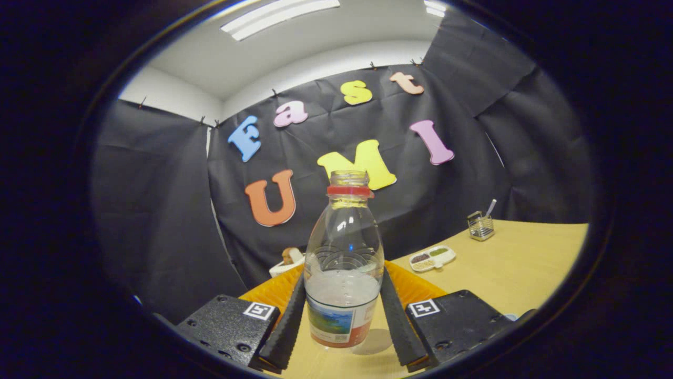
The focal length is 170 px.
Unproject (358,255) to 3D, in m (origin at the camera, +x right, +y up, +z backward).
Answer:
(0.011, -0.043, -0.103)

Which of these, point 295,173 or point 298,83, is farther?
point 298,83

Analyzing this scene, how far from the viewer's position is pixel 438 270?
392mm

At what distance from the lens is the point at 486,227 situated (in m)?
0.444

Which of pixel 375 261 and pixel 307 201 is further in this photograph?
pixel 307 201

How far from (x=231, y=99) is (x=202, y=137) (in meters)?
0.572

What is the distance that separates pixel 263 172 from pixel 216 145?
0.547 m

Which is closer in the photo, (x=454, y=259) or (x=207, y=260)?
(x=454, y=259)

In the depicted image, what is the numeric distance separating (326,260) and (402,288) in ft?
0.183

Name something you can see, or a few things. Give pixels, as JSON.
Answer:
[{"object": "wooden table", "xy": [518, 269]}]

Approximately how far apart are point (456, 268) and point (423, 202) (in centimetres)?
43.7

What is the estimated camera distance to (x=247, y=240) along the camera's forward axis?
83.2 centimetres

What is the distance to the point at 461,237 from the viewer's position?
54.9 centimetres

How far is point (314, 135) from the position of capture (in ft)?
2.942

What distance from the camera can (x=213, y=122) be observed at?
1.039 metres

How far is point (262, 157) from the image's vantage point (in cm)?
92.4

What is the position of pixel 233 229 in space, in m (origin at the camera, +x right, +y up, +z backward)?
(-0.619, -0.220, -0.842)

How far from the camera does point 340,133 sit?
87.6 cm
